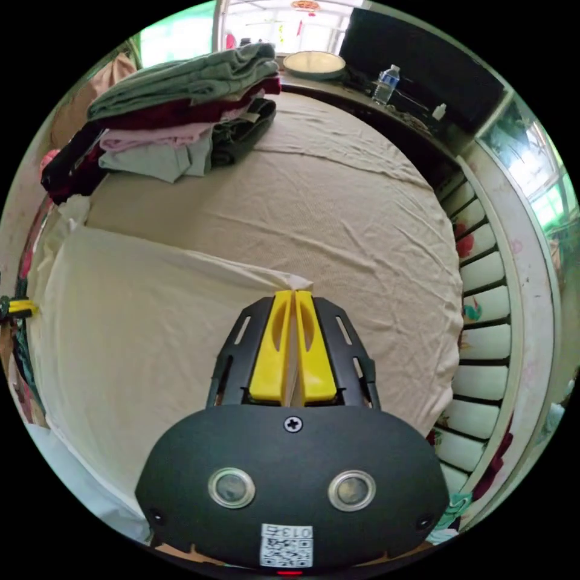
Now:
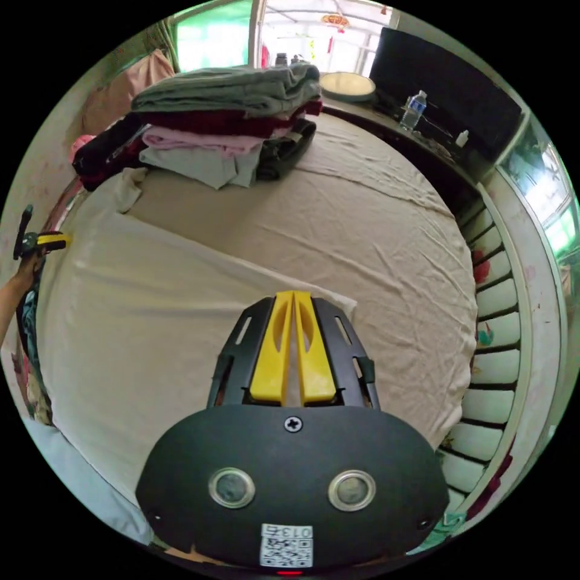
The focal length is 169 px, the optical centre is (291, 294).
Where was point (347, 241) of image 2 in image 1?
[310, 221]
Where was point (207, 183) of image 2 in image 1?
[162, 179]
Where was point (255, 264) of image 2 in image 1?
[210, 257]
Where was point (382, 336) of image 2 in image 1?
[355, 321]
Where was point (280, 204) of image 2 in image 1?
[236, 189]
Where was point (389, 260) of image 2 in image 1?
[360, 237]
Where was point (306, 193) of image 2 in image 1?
[265, 174]
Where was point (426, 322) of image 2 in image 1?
[405, 301]
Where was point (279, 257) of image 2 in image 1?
[235, 246]
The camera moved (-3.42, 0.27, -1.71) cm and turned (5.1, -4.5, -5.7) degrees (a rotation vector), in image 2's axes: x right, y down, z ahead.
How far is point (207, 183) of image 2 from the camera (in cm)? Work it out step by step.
In image 1: (162, 179)
Lens distortion: too large to triangulate
Depth ~ 27.4 cm
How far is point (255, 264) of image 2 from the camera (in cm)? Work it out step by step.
In image 1: (210, 257)
Lens distortion: too large to triangulate
Depth ~ 23.5 cm
